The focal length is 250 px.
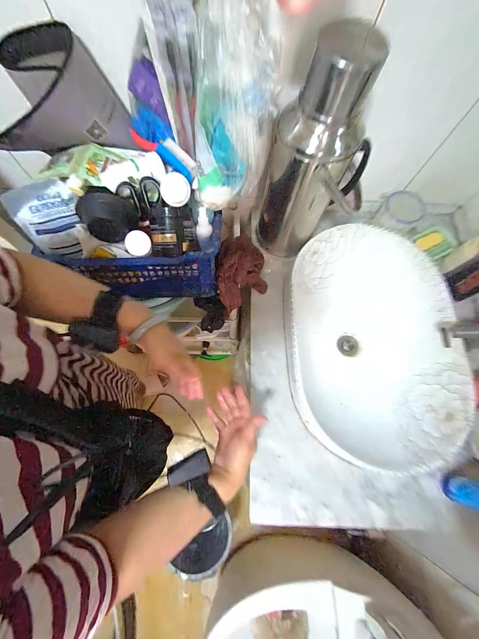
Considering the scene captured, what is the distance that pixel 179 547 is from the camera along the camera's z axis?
338 mm

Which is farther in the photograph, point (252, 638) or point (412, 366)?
point (252, 638)

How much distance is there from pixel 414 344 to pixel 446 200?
417 mm

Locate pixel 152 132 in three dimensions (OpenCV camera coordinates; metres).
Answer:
(-0.174, -0.360, 0.500)

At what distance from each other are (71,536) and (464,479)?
27.66 inches

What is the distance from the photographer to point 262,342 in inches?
24.73

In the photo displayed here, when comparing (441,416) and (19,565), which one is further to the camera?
(441,416)

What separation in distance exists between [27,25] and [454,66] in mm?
722

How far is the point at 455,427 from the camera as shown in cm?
55.9

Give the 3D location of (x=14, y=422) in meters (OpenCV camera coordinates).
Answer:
(-0.231, 0.106, 0.232)

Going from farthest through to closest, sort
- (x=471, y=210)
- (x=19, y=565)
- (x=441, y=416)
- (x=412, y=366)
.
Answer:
1. (x=471, y=210)
2. (x=412, y=366)
3. (x=441, y=416)
4. (x=19, y=565)

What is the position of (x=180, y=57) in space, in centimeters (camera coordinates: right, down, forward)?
(-8.5, -35.4, 35.7)

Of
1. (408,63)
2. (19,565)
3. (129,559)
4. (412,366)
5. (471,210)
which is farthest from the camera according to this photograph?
(471,210)

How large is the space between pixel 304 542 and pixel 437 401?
34.77 inches

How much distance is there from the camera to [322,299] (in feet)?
2.487

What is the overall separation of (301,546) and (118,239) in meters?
1.311

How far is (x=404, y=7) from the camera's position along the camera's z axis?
425mm

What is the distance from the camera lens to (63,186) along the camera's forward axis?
0.444 m

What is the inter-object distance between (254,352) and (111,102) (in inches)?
22.66

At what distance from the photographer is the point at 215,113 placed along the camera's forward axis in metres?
0.397

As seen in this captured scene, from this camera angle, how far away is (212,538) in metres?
0.961

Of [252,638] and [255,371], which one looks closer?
[255,371]

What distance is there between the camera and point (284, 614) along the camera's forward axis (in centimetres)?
83.0
